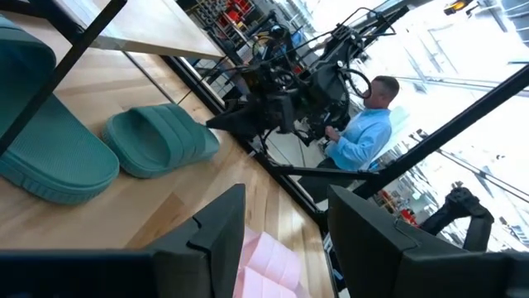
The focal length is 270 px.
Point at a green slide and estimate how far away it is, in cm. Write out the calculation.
Location: (157, 140)
Endpoints: (148, 106), (171, 170)
Size in pixels = sqrt((171 - 148)^2 + (170 - 106)^2) = 68 px
Physical size ≈ 8.6 cm
Distance = focal length * physical size / size in pixels = 270 * 8.6 / 68 = 34.1 cm
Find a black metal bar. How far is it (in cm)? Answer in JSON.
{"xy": [507, 89], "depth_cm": 61.5}
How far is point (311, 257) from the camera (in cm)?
58.1
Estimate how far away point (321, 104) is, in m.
0.468
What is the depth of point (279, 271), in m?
0.337
